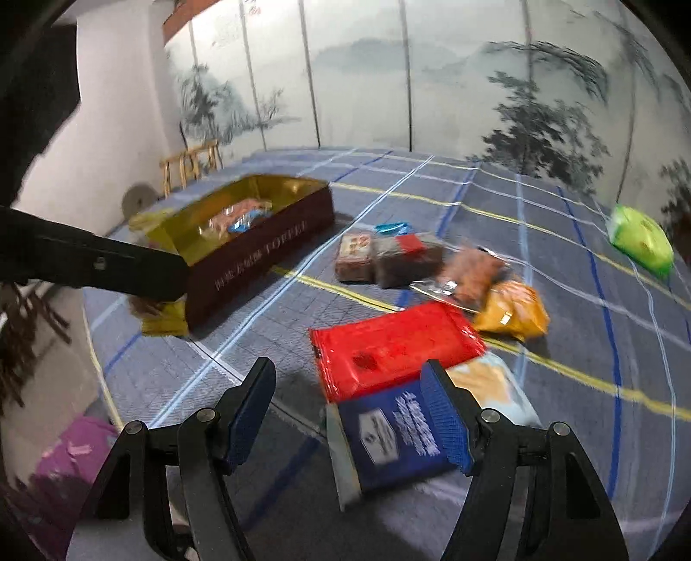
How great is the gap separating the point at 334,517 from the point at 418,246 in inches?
7.81

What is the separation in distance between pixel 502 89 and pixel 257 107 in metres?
1.351

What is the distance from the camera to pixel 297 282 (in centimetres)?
24.2

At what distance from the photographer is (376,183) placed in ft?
1.363

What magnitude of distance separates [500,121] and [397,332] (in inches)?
40.64

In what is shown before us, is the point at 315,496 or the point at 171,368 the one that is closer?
the point at 315,496

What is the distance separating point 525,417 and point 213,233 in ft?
1.241

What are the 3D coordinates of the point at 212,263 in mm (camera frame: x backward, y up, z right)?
(-203, 25, -113)

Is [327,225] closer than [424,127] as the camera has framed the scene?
Yes

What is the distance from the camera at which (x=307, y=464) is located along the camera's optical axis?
0.125 meters

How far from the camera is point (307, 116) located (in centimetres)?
115.6

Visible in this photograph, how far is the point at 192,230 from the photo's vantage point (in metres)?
0.329

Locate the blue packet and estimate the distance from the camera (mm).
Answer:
[394,440], 118 mm

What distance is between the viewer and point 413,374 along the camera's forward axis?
151mm

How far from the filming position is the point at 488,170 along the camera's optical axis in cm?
46.3

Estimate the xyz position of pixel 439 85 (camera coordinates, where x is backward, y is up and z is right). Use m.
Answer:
(-0.763, 0.815, 0.362)

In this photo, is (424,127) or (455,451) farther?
(424,127)

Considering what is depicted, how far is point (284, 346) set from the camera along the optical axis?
0.189 meters
